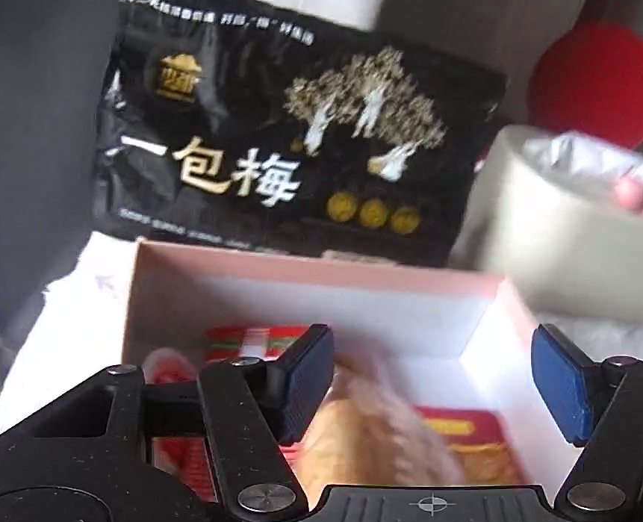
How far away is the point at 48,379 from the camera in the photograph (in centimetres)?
25.2

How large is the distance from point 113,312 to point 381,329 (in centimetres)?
15.2

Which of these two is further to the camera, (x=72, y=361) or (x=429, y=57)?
(x=429, y=57)

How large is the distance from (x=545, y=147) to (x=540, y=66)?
1.270 feet

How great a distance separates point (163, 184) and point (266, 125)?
0.07 metres

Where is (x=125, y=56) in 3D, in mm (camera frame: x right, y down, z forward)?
(-121, -116, 303)

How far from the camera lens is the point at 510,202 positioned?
14.64 inches

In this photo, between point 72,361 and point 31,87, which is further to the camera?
point 31,87

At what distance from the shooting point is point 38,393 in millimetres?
244

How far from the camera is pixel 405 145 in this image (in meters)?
0.34

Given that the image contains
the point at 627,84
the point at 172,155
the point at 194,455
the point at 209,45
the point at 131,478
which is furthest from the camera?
the point at 627,84

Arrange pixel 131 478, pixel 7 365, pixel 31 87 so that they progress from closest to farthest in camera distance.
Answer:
pixel 131 478
pixel 31 87
pixel 7 365

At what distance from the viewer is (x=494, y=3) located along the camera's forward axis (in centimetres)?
67.6

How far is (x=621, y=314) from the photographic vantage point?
40.1 cm

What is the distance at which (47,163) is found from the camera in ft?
1.98

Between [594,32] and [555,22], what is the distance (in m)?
0.08

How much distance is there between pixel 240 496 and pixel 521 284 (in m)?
0.35

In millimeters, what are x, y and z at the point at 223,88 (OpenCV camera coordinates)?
(-60, -99, 314)

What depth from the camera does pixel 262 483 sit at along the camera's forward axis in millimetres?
70

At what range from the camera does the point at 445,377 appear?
12.56 inches

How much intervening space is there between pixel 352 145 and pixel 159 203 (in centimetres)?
12.6

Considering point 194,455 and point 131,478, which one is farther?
point 194,455

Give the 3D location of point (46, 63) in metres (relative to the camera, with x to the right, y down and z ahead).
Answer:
(-0.311, -0.201, 0.532)
